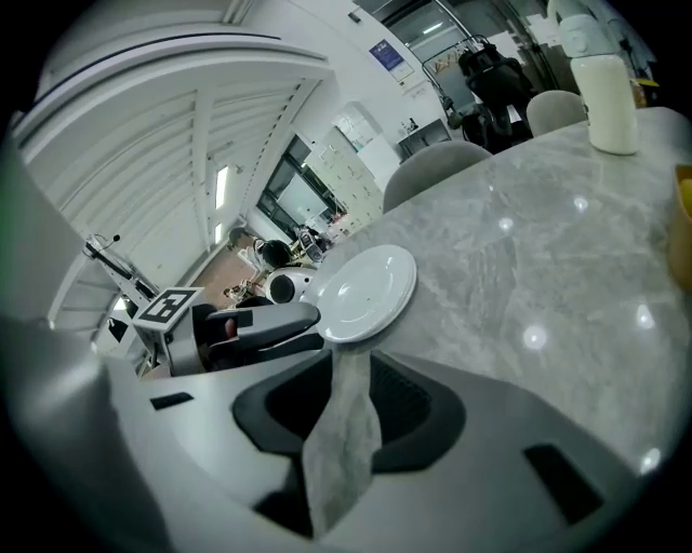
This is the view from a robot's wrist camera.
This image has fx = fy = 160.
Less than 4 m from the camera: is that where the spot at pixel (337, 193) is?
yes
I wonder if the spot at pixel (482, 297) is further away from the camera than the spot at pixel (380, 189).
no
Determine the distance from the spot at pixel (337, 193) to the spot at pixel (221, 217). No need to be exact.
3.36 m
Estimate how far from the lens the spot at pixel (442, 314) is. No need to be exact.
0.13 m
